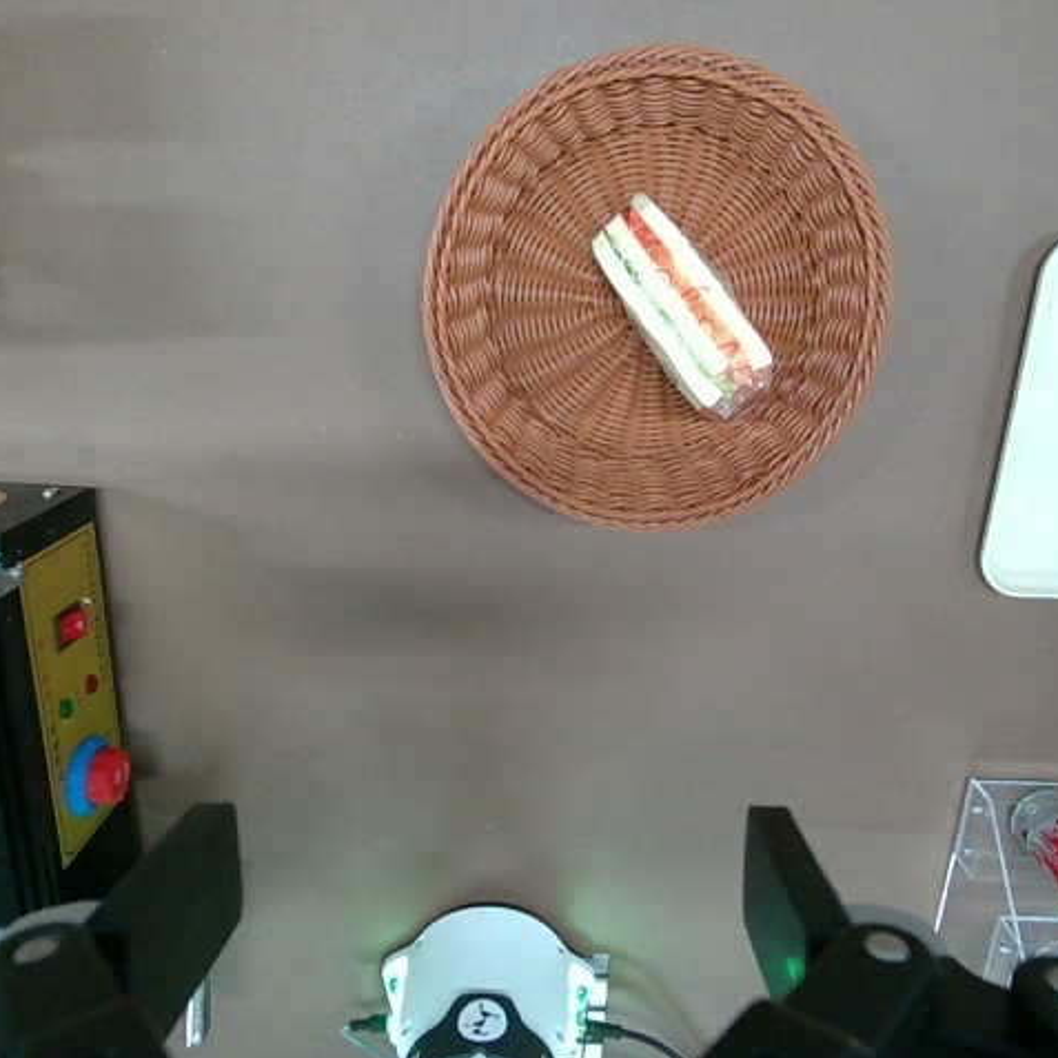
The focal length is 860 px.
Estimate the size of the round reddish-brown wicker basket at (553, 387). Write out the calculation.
True size ≈ 29.1 cm
Opposite edges: (657, 47), (657, 526)
Size in the image = 526 - 47 = 479 px
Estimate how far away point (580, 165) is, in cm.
55.3
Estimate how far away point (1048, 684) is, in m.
0.687
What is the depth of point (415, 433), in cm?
62.1
